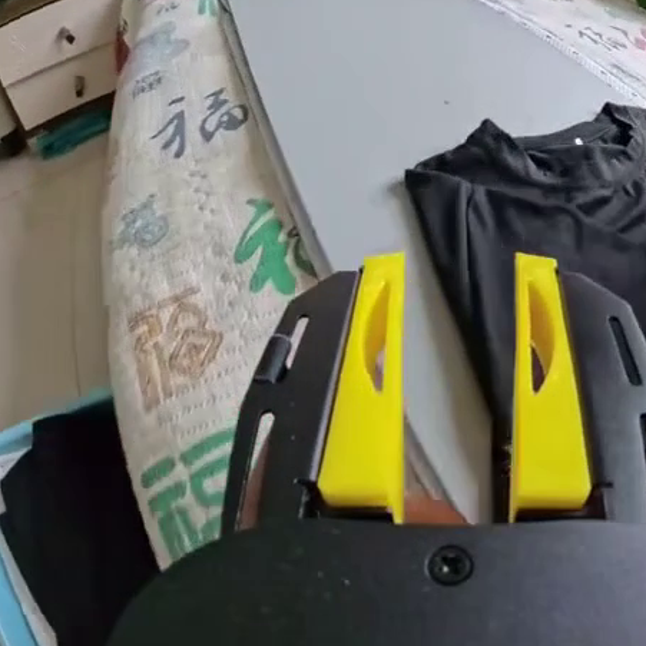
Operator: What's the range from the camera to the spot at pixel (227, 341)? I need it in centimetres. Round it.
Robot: Approximately 26 cm.
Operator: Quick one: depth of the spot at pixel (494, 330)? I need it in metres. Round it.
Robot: Approximately 0.21 m.
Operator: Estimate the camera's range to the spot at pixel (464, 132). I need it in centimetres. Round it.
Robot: Approximately 32 cm.
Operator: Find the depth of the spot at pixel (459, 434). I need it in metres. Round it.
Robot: Approximately 0.20 m.
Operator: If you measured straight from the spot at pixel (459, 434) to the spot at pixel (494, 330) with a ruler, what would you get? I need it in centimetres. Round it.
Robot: Approximately 6 cm.
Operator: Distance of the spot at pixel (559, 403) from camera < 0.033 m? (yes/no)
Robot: No.
